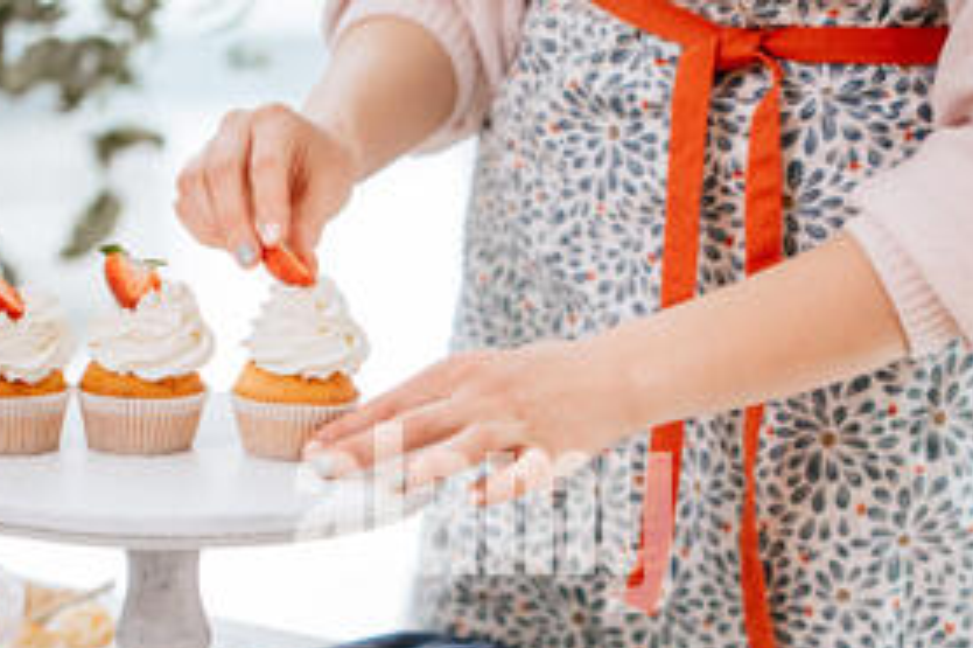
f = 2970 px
End to end, the cupcake located at 145,362 spans about 0.1 meters.
The longest visible dimension of the cupcake with strawberry located at 295,362 is 0.1 meters.
The white frosting swirl located at 152,334 appears at a camera distance of 1.5 meters.
